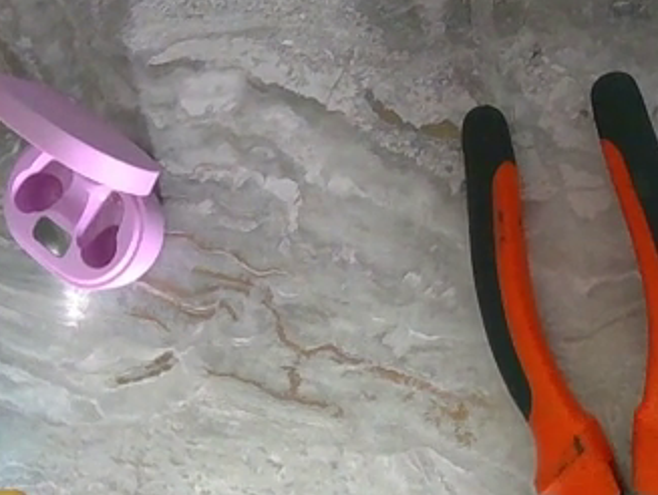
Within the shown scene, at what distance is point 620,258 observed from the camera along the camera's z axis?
0.671ft

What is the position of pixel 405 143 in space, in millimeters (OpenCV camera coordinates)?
(23, -31, 231)

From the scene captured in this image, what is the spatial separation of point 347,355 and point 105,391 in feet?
0.285

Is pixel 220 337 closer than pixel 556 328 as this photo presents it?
No

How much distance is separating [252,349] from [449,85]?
0.328 feet

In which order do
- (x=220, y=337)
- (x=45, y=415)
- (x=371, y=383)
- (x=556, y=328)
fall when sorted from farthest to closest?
1. (x=45, y=415)
2. (x=220, y=337)
3. (x=371, y=383)
4. (x=556, y=328)

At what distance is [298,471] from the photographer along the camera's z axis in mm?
237

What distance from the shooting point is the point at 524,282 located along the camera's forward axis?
20.1 cm

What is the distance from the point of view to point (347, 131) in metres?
0.239

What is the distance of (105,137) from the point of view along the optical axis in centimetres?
23.4

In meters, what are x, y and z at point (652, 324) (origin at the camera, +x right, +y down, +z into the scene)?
(0.078, 0.019, 0.185)

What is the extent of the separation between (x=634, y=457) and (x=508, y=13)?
12.6cm

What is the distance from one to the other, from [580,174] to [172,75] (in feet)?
0.456

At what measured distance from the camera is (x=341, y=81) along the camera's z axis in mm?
241

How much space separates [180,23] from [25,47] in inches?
2.60

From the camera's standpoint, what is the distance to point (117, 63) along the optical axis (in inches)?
10.87

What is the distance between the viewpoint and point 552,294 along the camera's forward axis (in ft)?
0.692

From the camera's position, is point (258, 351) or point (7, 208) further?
point (7, 208)

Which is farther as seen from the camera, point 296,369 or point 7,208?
point 7,208

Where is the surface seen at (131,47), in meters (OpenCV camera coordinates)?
(-0.067, -0.069, 0.274)

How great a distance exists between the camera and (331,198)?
0.240m

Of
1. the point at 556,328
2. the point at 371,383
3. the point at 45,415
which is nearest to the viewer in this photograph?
the point at 556,328

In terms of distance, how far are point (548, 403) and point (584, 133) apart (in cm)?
7.4
